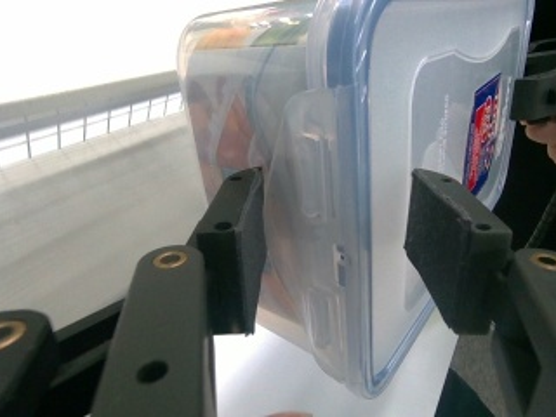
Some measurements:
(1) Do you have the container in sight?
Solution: yes
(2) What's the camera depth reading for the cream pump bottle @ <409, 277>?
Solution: I can't tell, because I don't see any cream pump bottle.
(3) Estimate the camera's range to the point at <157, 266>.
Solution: 7.6 cm
